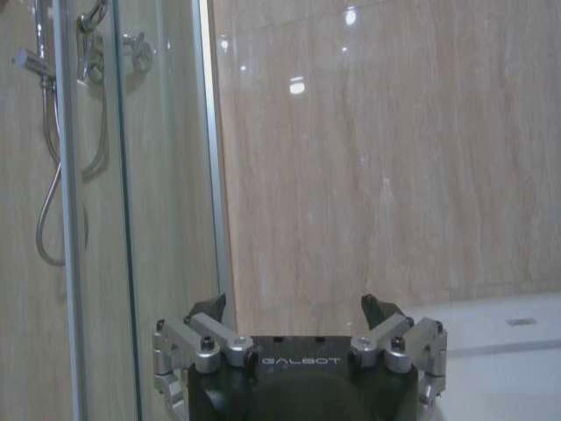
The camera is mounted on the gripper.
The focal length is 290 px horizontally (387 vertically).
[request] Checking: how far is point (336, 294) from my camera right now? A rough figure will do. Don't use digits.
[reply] Seven hundred eighty-seven millimetres
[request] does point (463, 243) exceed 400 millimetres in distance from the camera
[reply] Yes
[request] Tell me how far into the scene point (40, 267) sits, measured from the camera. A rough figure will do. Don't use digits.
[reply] Nine hundred eleven millimetres
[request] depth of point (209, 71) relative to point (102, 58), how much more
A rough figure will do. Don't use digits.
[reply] Three hundred ninety millimetres
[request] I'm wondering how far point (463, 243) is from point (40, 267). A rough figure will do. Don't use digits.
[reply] One thousand two hundred fifty-eight millimetres
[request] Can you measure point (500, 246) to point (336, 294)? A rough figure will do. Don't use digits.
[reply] Four hundred thirty-nine millimetres
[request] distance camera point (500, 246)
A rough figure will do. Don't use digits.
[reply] Seven hundred forty-seven millimetres
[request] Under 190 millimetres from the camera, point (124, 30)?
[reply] No
